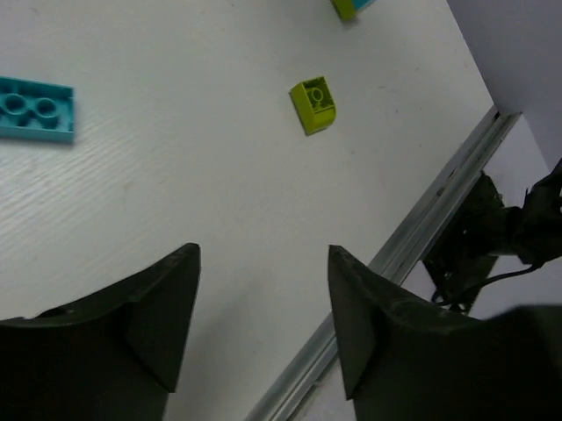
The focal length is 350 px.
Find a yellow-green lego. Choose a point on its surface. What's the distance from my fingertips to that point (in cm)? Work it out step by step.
Where the fingertips would meet: pixel (261, 252), depth ≈ 14.9 cm
Yellow-green lego: pixel (311, 96), depth ≈ 33.2 cm
Forward = object depth − fingertip depth = 33.2 − 14.9 = 18.3 cm
Right of the fingertips ≈ 4.1 cm
Down from the fingertips ≈ -13.1 cm
Distance = √(forward² + right² + down²) = √(18.3² + 4.1² + (-13.1)²) = 22.9 cm
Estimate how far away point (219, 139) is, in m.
0.299
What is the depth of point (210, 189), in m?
0.291
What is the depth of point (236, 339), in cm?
29.0
